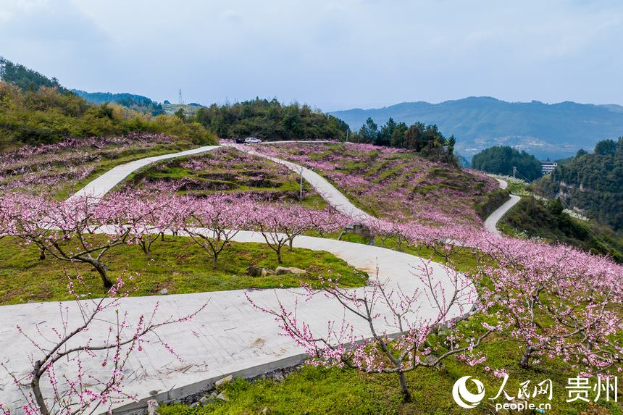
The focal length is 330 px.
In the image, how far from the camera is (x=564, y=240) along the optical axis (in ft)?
160

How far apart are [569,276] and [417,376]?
10.3m

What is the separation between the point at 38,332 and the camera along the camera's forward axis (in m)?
6.71

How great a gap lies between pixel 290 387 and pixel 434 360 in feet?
9.81

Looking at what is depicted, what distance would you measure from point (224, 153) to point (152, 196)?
2819 cm

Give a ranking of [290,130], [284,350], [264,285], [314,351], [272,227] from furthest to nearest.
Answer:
[290,130], [272,227], [264,285], [284,350], [314,351]

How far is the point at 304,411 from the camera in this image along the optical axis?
528 cm

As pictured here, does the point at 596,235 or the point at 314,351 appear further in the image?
the point at 596,235

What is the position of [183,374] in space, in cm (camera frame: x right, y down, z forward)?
(-228, 298, 579)

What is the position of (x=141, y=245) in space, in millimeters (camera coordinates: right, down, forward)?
(-7019, 1557, 13430)

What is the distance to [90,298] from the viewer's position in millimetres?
8688

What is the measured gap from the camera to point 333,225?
22.5m

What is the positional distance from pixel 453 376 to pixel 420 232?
1816 cm

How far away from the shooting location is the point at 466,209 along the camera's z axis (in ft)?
150

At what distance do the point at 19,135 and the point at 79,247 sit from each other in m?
28.1

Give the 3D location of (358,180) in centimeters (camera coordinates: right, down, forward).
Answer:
(668, -383, 4644)

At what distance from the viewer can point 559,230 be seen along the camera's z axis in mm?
53469

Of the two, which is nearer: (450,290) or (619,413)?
(619,413)

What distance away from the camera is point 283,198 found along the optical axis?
3325 cm

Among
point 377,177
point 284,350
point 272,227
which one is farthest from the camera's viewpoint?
point 377,177

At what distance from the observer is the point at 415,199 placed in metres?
44.5

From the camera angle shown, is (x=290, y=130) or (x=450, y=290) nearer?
(x=450, y=290)

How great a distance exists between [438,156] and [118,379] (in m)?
73.4
